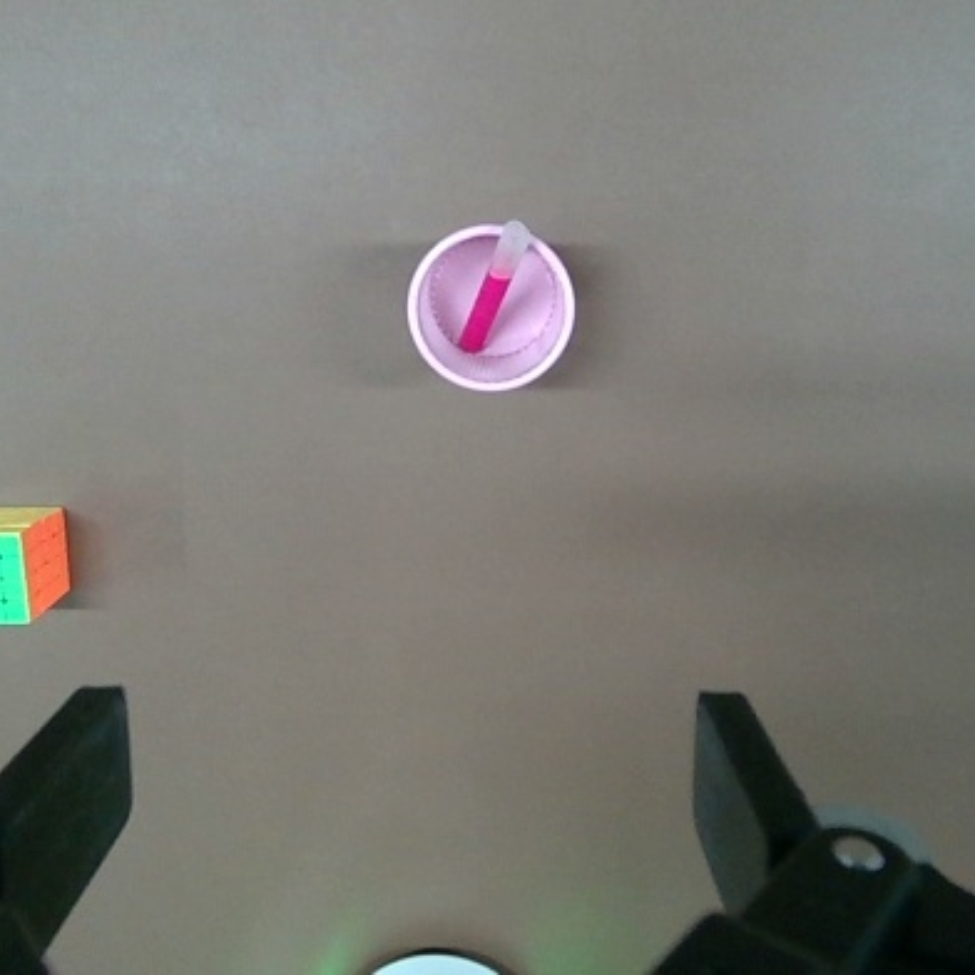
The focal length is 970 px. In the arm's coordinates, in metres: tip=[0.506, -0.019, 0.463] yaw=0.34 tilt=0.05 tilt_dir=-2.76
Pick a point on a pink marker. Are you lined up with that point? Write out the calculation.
Pink marker: at (513, 240)
Going straight down, the gripper lands at: (497, 418)
Gap right in the picture ~ 0.014 m
Gap up in the picture ~ 0.109 m
Picture right, in the arm's axes = (cos(yaw), sin(yaw)) = (cos(0.34), sin(0.34)) = (0.943, 0.333)
Picture up, in the arm's axes = (-sin(yaw), cos(yaw)) = (-0.333, 0.943)
Move = gap right * picture right + gap up * picture up = 0.014 * (0.943, 0.333) + 0.109 * (-0.333, 0.943) = (-0.023, 0.107) m
New position = tip + move = (0.506, -0.019) + (-0.023, 0.107) = (0.483, 0.088) m
Length of the move = sqrt((-0.023)**2 + 0.107**2) = 0.109 m
Lined up (within 0.02 m)? 0.109 >= 0.02, so no
